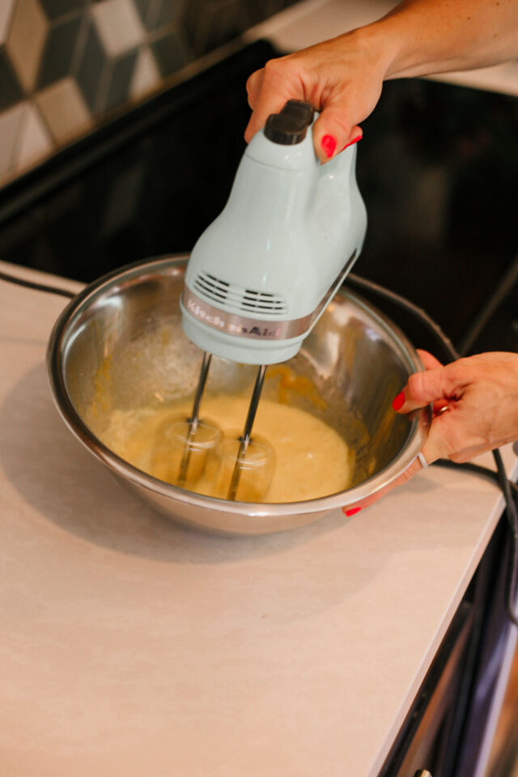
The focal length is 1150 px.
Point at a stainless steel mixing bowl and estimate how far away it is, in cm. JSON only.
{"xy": [163, 367], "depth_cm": 85.5}
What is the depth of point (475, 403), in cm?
76.4
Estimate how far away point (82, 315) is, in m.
0.77
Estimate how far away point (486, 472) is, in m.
0.84
